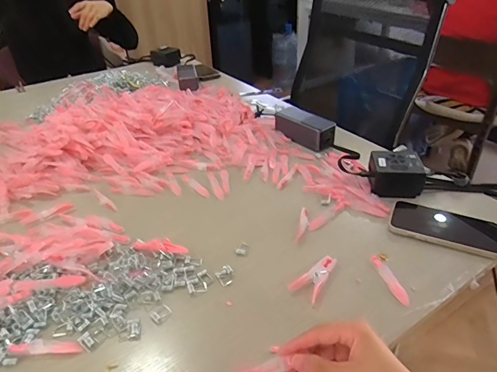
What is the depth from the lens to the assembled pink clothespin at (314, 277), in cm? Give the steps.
Edge pixels: (335, 259), (311, 303)
Physical size parallel to the image plane ~ 6.4 cm
Size in the image = sqrt((335 - 311)**2 + (303 - 259)**2) = 50 px
Focal length ~ 380 px
Distance = focal length * physical size / size in the image = 380 * 6.4 / 50 = 48.6 cm
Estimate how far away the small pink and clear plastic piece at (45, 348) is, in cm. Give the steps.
Edge pixels: (7, 348), (80, 345)
Physical size parallel to the image plane ~ 8.0 cm
Size in the image = sqrt((80 - 7)**2 + (348 - 345)**2) = 73 px
Distance = focal length * physical size / size in the image = 380 * 8.0 / 73 = 41.6 cm
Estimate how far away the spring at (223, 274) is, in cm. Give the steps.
Edge pixels: (221, 268), (232, 282)
Physical size parallel to the image plane ~ 2.3 cm
Size in the image = sqrt((232 - 221)**2 + (282 - 268)**2) = 18 px
Distance = focal length * physical size / size in the image = 380 * 2.3 / 18 = 48.6 cm
